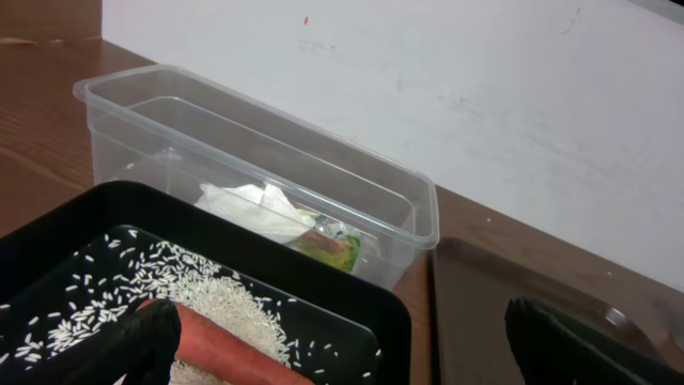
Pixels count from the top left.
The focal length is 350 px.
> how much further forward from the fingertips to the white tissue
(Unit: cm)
19.7
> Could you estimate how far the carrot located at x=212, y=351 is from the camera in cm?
21.2
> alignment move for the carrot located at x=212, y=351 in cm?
left: 8.0, down: 10.9
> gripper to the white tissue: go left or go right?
left
